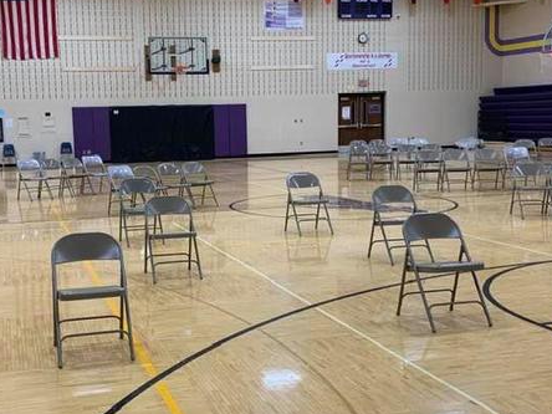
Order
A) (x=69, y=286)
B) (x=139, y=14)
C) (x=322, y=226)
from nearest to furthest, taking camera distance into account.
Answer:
(x=69, y=286)
(x=322, y=226)
(x=139, y=14)

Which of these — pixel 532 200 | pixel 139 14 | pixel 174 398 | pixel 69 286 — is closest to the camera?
pixel 174 398

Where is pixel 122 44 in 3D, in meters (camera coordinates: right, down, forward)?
(-5.06, -5.37, 24.76)

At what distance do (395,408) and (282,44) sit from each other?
917 inches

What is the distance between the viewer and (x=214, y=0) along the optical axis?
25659mm

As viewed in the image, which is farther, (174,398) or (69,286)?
(69,286)

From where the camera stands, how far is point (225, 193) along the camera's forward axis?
16.0 metres

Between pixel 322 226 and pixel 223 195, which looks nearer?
pixel 322 226

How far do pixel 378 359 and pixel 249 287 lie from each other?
237 cm

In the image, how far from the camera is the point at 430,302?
6918 millimetres

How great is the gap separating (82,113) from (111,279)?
17.7 metres

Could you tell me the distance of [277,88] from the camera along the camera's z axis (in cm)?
2695

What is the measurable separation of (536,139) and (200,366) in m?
23.5

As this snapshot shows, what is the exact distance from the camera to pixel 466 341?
5846 mm

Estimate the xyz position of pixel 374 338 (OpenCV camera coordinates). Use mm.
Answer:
(749, 1008, 5882)

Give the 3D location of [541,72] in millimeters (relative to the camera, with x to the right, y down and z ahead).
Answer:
(9149, -4650, 27286)

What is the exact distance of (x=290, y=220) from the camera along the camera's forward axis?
1202cm

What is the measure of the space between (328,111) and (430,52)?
14.5 feet

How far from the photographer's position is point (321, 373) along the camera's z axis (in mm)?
5101

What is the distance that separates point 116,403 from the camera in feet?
15.0

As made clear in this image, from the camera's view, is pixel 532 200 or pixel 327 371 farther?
pixel 532 200

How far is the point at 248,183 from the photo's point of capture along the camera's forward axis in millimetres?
18079

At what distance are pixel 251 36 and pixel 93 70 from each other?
18.3 ft
